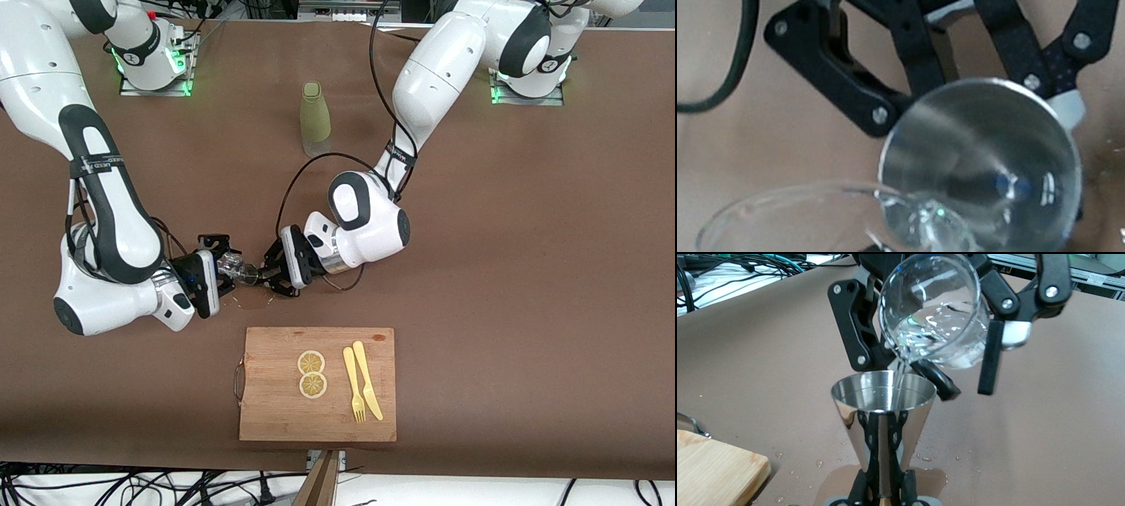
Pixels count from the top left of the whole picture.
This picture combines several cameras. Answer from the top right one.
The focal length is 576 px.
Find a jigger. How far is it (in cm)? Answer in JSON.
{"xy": [981, 163], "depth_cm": 15.2}
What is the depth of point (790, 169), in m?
0.360
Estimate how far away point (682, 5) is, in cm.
52.6
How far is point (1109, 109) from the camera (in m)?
0.263
